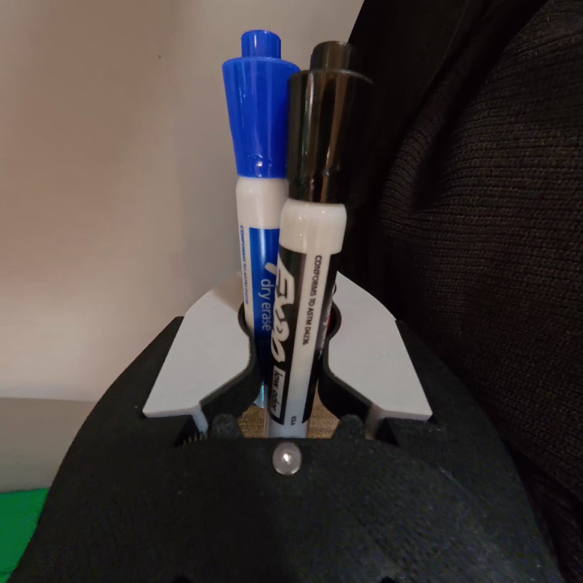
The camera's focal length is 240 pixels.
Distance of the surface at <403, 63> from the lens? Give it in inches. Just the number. 7.4
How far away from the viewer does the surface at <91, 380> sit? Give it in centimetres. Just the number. 16.7
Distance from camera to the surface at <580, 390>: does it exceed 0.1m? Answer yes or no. Yes
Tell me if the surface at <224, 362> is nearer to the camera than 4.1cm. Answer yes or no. No
